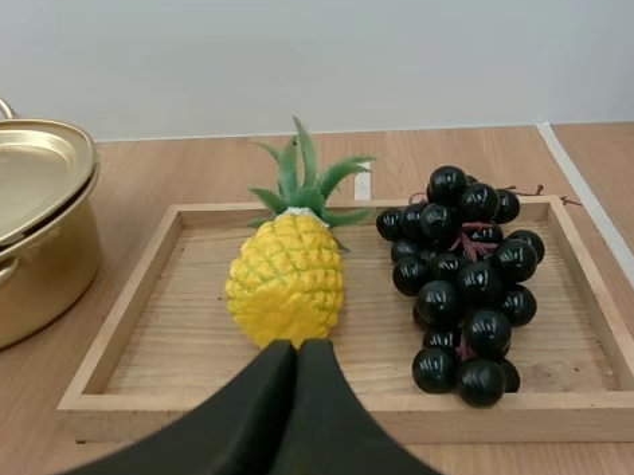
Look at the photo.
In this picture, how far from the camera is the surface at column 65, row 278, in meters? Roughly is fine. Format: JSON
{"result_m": 0.31}
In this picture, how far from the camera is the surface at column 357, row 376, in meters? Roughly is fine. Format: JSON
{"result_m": 0.26}
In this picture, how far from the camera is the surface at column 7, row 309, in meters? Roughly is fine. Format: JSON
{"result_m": 0.29}
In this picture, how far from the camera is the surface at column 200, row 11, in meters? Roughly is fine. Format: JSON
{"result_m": 0.43}
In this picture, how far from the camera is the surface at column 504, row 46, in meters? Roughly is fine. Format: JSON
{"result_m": 0.42}
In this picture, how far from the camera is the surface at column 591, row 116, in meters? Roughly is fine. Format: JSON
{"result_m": 0.45}
